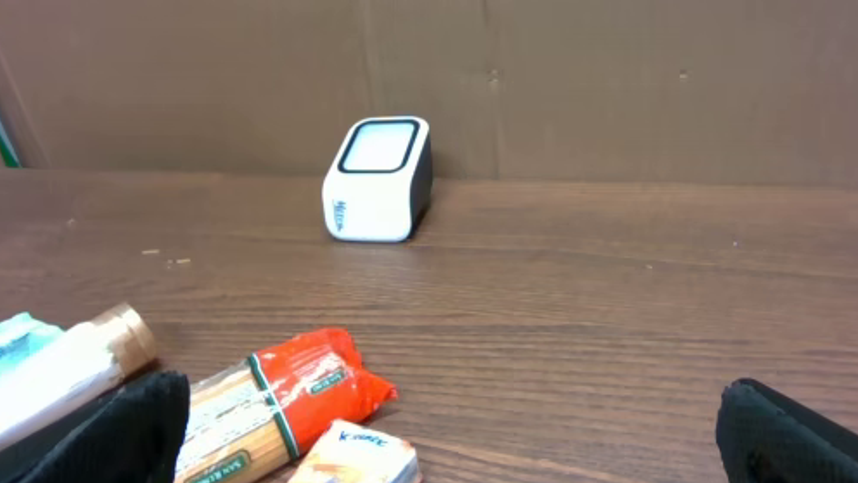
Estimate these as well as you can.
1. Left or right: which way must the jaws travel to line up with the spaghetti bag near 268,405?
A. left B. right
A
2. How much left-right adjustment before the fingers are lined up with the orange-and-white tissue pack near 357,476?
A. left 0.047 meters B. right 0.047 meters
A
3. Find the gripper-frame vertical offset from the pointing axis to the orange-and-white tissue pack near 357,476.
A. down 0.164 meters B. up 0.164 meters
A
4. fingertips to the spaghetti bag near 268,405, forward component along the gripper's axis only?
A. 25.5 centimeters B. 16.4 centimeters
B
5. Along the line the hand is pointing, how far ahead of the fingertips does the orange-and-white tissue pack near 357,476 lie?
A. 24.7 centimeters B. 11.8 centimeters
B
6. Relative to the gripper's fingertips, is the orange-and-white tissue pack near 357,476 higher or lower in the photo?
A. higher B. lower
B
